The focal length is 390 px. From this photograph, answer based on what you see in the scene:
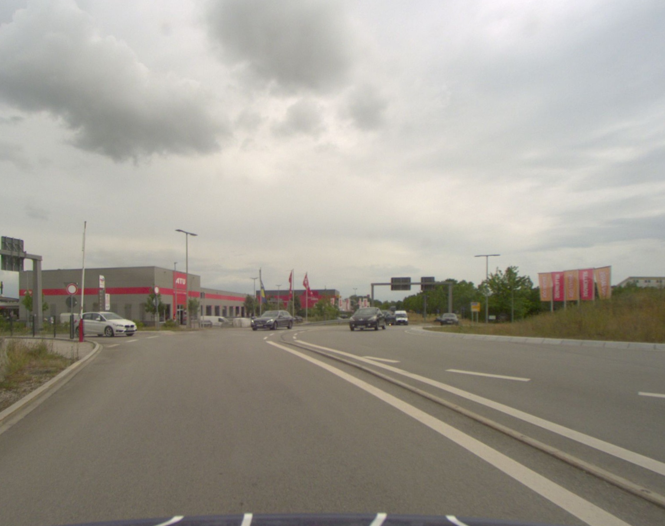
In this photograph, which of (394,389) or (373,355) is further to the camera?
(373,355)

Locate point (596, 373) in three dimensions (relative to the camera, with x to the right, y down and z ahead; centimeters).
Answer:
(555, 249, 981)

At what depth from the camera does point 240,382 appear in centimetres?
812

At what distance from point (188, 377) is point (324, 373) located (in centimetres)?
320

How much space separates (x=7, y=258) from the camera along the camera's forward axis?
30.6m

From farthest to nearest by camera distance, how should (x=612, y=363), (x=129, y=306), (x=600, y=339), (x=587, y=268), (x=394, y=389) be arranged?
(x=587, y=268) > (x=129, y=306) > (x=600, y=339) > (x=612, y=363) > (x=394, y=389)

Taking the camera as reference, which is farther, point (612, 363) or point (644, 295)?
point (644, 295)

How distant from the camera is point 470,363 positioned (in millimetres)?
11076

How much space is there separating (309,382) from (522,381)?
13.9ft

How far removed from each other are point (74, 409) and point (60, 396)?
3.68ft

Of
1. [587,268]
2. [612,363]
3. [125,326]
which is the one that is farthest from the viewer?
[587,268]

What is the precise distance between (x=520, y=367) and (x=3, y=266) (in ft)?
126

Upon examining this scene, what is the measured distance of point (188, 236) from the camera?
102ft

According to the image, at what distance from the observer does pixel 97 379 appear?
788 centimetres

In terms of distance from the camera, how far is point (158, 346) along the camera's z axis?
15086 mm

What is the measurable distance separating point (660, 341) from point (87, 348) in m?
21.3

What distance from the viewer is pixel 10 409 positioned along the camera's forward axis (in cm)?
516

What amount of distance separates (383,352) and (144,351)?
8.54 meters

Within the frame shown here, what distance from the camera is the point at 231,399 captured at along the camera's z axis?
6562 millimetres

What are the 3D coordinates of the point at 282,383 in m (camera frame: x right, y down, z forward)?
(-1.09, 2.52, 8.03)

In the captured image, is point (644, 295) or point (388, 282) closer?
point (644, 295)

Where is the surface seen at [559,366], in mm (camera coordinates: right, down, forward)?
(5221, 2553, 10578)

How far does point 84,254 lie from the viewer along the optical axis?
56.8 ft
